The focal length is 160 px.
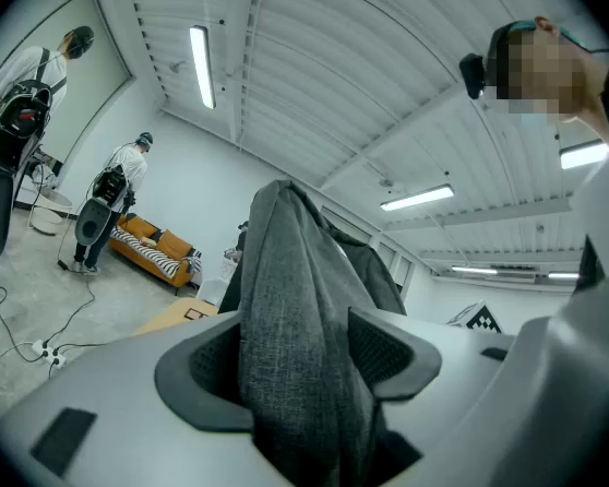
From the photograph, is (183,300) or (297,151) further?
(297,151)

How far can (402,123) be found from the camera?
3.957 ft

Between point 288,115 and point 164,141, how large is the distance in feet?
7.703

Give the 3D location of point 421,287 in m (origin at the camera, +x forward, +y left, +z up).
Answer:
(4.418, -3.625, -1.405)

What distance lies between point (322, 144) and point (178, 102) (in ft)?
8.695

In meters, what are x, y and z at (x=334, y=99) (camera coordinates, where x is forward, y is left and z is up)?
(1.299, -0.302, 1.430)

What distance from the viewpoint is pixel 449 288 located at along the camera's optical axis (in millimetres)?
4347

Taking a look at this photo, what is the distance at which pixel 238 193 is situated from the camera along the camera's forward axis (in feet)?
8.553

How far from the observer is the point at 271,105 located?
161.4 centimetres

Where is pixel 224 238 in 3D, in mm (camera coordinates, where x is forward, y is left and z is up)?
(2546, 1317, 73)

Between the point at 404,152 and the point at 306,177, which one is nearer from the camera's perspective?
the point at 404,152

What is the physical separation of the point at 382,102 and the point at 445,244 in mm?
3445

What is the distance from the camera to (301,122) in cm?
175.0

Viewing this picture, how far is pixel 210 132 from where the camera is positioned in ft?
7.755

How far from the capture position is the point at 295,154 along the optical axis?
247.6cm

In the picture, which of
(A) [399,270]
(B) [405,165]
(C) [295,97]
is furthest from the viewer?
(A) [399,270]

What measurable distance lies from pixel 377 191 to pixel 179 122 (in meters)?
3.763

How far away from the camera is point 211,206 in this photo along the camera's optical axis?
2463 mm

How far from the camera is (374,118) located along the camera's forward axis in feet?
4.355

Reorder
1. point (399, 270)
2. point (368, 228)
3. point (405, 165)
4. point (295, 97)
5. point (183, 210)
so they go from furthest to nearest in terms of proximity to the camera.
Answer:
point (399, 270) > point (368, 228) > point (183, 210) > point (405, 165) > point (295, 97)

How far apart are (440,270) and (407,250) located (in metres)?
1.918

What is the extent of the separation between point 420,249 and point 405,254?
0.481m

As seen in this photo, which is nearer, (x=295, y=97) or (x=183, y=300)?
(x=183, y=300)
